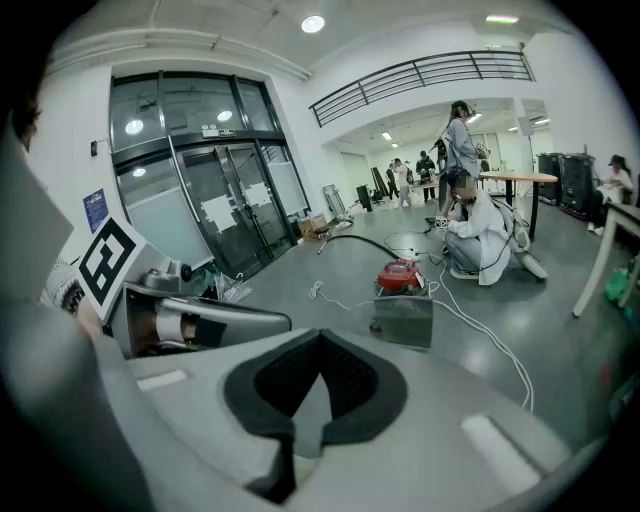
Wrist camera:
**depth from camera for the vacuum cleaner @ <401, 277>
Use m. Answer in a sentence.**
The vacuum cleaner @ <401, 277> sits about 0.71 m away.

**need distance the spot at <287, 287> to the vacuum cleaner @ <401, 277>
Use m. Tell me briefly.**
Roughly 1.45 m in a straight line.

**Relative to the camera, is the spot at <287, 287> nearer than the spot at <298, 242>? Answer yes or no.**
Yes.

